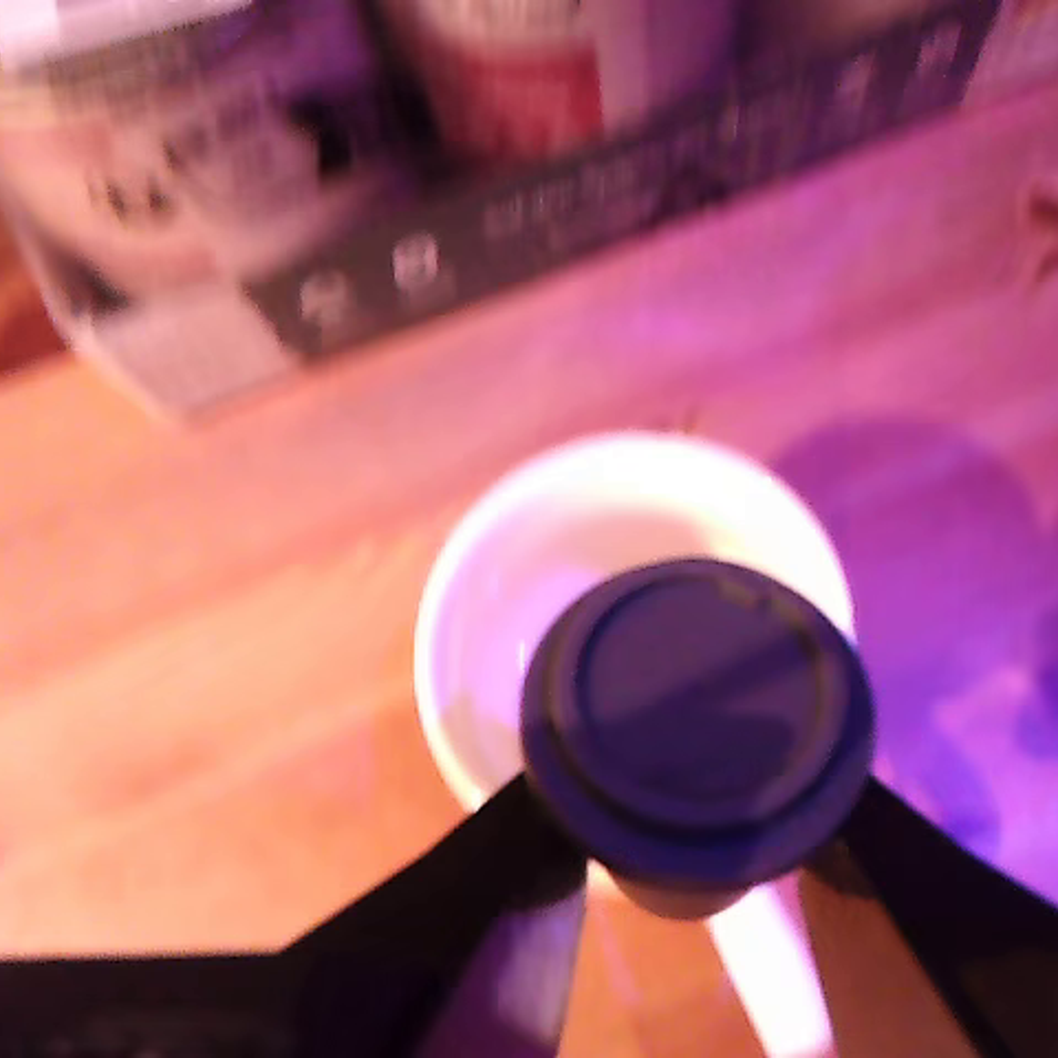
[INFO] range to the dark round coffee capsule: 89 mm
[INFO] the dark round coffee capsule_width: 31 mm
